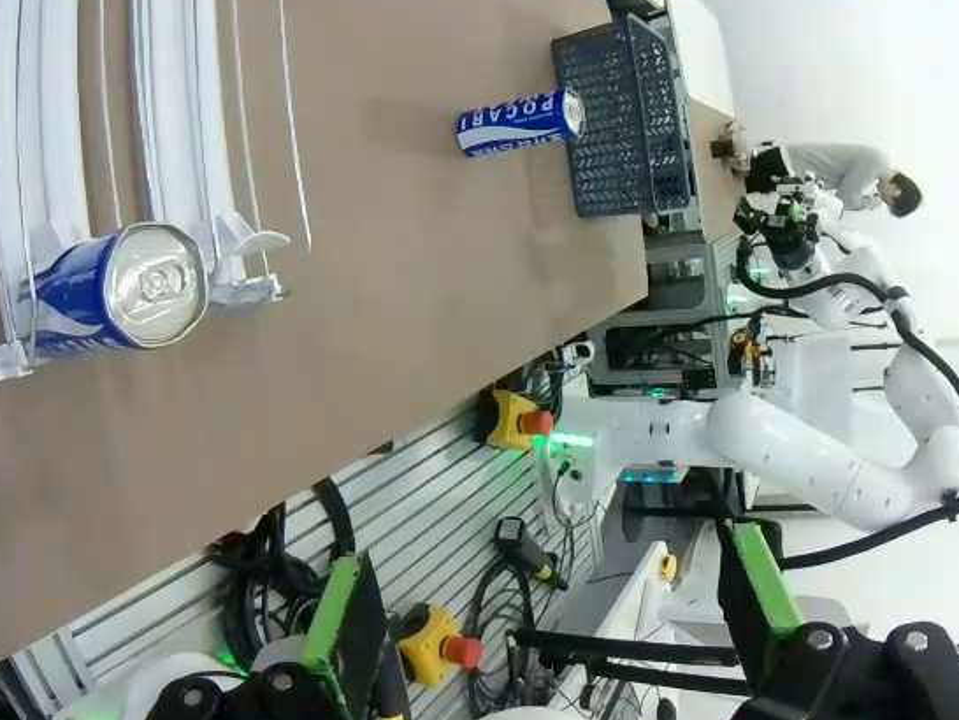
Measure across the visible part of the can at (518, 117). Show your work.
Physical size ~ 5.0 cm
Edge pixels: (515, 100), (525, 147)
Size in the image = sqrt((525 - 515)**2 + (147 - 100)**2) = 48 px
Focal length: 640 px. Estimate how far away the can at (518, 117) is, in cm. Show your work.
Distance = focal length * physical size / size in the image = 640 * 5.0 / 48 = 66.7 cm
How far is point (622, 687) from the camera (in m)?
1.071
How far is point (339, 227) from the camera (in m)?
0.507
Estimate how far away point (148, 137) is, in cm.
34.2
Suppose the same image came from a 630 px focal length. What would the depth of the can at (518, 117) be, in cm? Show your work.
Distance = focal length * physical size / size in the image = 630 * 5.0 / 48 = 65.6 cm
